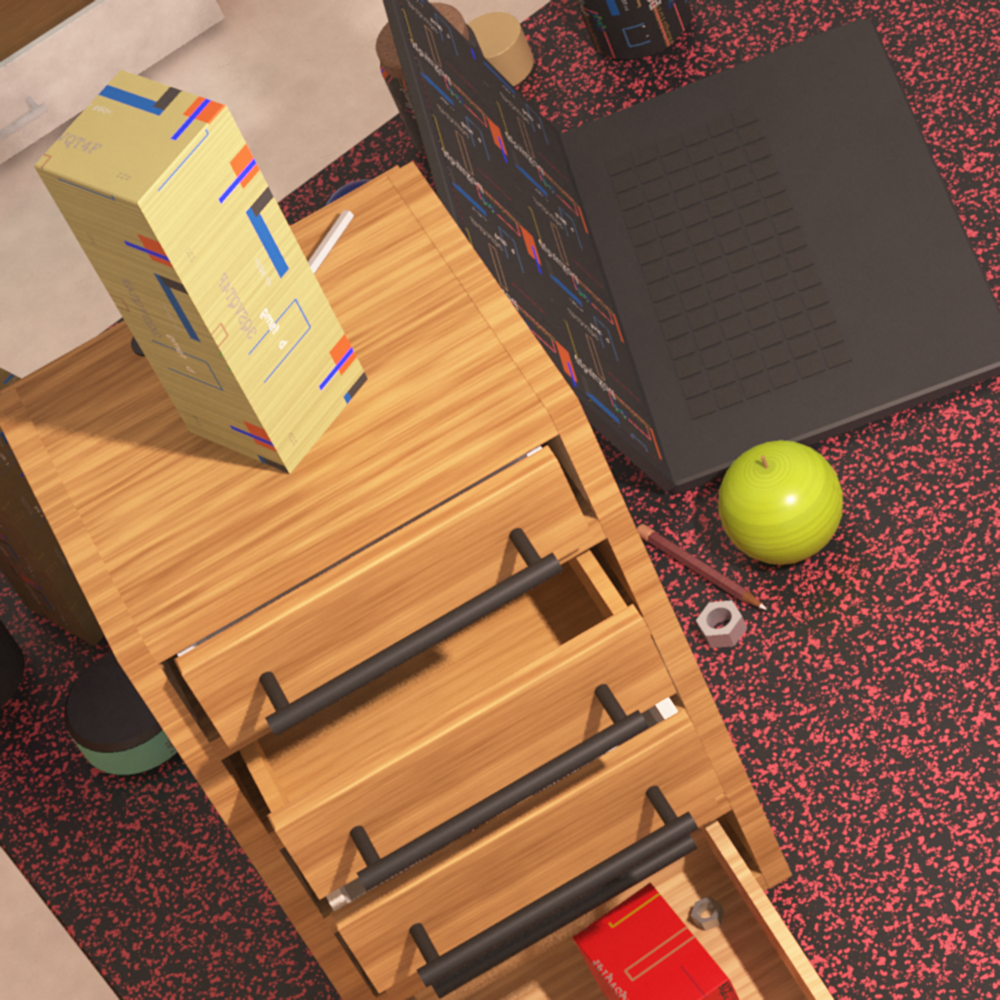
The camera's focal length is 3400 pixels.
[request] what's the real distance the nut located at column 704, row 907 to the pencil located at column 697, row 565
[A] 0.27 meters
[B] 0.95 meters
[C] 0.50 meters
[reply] [A] 0.27 meters
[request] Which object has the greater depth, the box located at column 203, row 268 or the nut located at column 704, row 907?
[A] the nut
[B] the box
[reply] [A] the nut
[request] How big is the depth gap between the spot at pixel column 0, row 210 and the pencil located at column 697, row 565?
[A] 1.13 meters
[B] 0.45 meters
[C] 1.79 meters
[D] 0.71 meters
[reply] [C] 1.79 meters
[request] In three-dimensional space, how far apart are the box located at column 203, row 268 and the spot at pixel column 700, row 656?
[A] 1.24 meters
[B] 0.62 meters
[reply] [B] 0.62 meters
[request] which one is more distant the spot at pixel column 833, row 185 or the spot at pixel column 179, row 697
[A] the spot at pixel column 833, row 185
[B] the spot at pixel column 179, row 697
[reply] [A] the spot at pixel column 833, row 185
